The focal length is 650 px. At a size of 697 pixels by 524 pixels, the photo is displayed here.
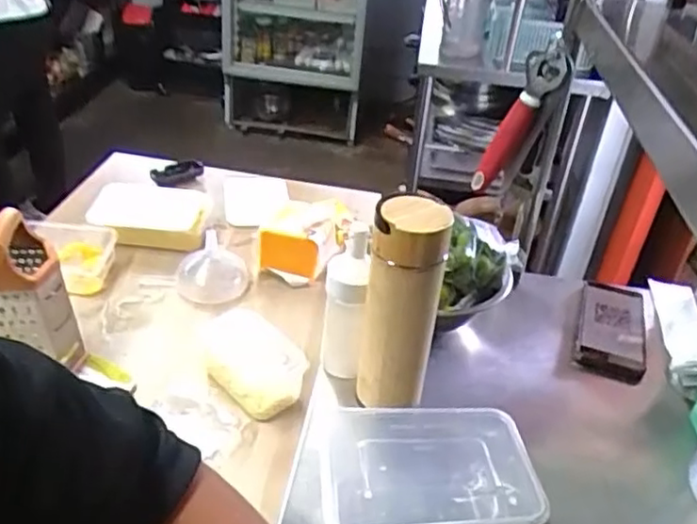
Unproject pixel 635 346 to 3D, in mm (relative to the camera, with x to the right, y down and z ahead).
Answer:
(339, 100, 765)

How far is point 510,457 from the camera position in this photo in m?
0.562

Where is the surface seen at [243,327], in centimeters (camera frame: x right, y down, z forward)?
(-15.0, 9.4, 92.8)

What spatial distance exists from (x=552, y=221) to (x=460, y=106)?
0.477 metres

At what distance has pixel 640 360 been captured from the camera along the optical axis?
754 mm

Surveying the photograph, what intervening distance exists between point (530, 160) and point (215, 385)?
501mm

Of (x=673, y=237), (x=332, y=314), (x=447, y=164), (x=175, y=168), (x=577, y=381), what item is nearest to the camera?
(x=332, y=314)

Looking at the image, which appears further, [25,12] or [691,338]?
[25,12]

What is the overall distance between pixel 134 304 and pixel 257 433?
0.336 m

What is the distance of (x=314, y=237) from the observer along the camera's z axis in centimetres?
107.5

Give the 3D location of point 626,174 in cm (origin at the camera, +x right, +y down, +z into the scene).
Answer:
(79.0, -24.7, 184.1)

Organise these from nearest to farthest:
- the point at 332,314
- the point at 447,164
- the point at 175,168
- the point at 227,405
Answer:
1. the point at 332,314
2. the point at 227,405
3. the point at 175,168
4. the point at 447,164

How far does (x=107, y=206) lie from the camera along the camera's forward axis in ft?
4.434

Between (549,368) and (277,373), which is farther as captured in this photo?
(277,373)

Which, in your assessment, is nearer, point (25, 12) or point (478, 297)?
point (478, 297)

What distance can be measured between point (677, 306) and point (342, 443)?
1.721ft

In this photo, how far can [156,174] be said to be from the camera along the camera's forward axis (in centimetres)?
135.7

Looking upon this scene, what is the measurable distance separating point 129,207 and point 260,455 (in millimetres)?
717

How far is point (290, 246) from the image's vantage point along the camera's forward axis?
41.98 inches

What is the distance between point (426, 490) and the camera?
575 mm

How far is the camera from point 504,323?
0.904m

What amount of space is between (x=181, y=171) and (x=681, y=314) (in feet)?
3.229

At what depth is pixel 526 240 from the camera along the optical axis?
2.737ft
